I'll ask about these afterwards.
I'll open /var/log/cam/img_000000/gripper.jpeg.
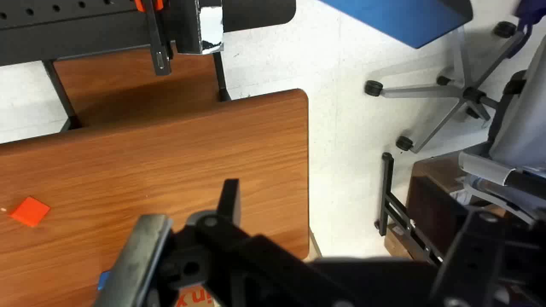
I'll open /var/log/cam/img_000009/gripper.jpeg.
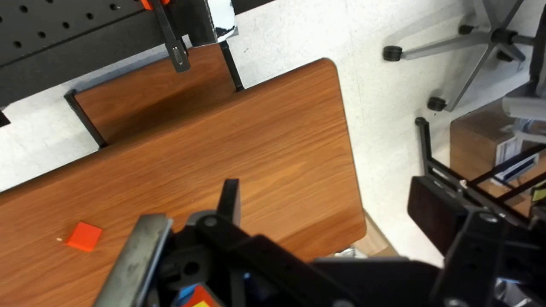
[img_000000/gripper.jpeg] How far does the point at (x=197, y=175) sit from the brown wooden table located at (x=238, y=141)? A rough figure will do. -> 8 centimeters.
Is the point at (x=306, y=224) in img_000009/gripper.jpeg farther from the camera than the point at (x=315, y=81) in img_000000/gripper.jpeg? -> No.
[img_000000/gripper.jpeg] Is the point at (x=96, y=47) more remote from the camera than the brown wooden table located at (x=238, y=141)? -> No.
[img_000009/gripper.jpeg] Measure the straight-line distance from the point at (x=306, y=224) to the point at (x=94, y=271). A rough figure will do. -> 31 centimeters.
